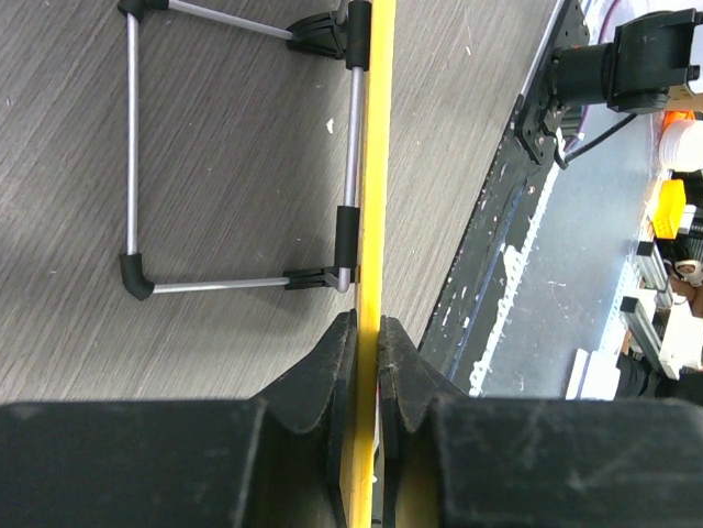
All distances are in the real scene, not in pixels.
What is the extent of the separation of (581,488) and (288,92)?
1.018 ft

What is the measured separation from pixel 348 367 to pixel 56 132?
0.672 feet

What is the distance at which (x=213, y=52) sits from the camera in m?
0.272

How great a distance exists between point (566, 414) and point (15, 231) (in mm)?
253

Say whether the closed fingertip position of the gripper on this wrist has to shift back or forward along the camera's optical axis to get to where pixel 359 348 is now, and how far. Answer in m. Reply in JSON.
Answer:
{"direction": "back", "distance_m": 0.037}

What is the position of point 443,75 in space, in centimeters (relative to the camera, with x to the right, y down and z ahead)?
(8.1, -16.5, 41.2)

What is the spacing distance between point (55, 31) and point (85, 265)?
10.9cm

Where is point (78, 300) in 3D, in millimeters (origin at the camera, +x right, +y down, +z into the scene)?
(-136, 18, 242)

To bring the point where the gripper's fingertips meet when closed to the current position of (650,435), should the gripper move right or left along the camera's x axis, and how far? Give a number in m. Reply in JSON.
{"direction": "right", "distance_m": 0.017}

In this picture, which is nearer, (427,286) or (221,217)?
(221,217)

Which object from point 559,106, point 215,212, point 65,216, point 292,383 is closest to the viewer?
point 292,383

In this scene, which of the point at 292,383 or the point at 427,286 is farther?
the point at 427,286

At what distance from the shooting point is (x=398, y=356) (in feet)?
0.340

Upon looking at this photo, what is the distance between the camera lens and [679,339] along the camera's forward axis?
0.986 meters

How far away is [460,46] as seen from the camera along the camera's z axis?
0.424 meters

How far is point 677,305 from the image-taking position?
3.321 ft

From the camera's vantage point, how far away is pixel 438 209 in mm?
433

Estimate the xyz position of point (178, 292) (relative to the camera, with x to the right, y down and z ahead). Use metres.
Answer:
(-0.099, 0.016, 0.276)

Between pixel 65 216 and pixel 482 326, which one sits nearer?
pixel 65 216

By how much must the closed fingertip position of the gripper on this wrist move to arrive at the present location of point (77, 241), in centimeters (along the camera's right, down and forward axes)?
(-13.9, -3.0, 8.9)

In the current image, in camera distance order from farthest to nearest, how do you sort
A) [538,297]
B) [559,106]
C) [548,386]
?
[548,386], [538,297], [559,106]

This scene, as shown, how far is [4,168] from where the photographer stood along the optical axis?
0.215 m

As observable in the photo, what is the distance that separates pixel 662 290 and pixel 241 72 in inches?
38.65

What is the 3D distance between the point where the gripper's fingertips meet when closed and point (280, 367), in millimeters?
198

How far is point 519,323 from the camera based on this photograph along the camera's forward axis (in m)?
0.567

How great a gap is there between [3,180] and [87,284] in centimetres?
5.9

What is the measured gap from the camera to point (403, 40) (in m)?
0.374
